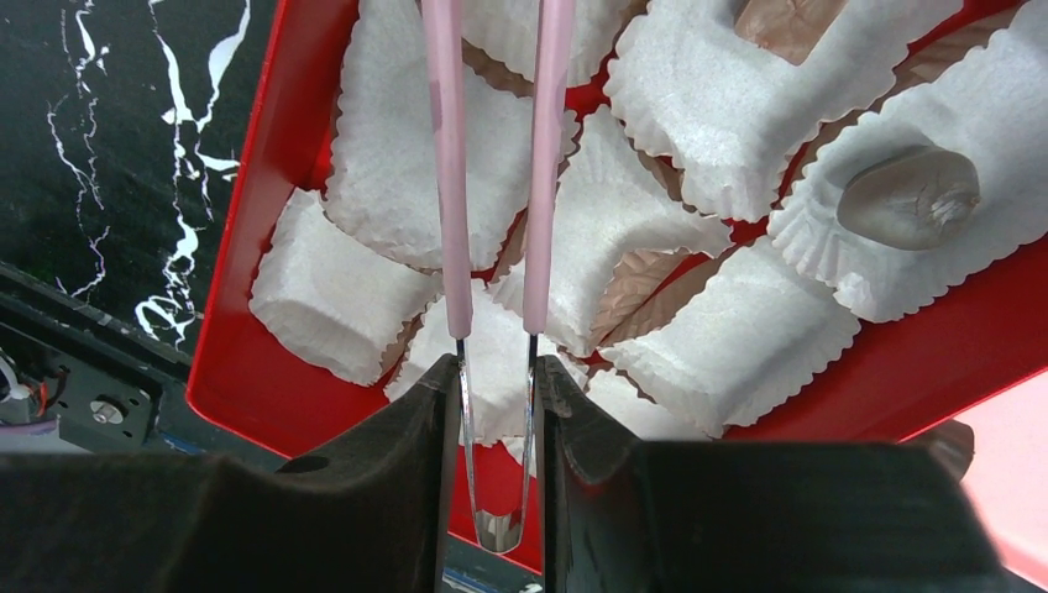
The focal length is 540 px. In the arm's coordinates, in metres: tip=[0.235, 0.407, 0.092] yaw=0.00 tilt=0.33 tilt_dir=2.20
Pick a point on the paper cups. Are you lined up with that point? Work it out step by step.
Paper cups: at (334, 297)
Where the gripper would land: (534, 254)
Offset right in the image ≈ -0.090 m
Offset up in the image ≈ -0.034 m
Image right, in the arm's axes = (cos(yaw), sin(yaw)) = (cos(0.00), sin(0.00)) = (1.000, 0.000)
Image up, in the arm's axes = (-sin(yaw), cos(yaw)) = (0.000, 1.000)
Move = offset right · image right + offset up · image up = -0.090 · (1.000, 0.000) + (-0.034) · (0.000, 1.000) = (-0.090, -0.034) m
Goal = tip + move = (0.235, 0.407) + (-0.090, -0.034) = (0.145, 0.373) m
Distance to move = √((-0.090)² + (-0.034)²) = 0.096 m
Lined up (within 0.02 m)? 0.096 ≥ 0.02, so no
